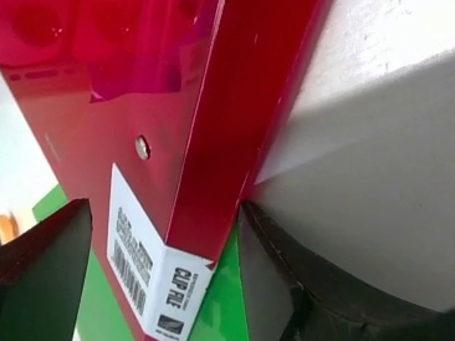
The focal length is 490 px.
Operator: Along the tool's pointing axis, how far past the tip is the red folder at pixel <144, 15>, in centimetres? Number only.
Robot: 3.7
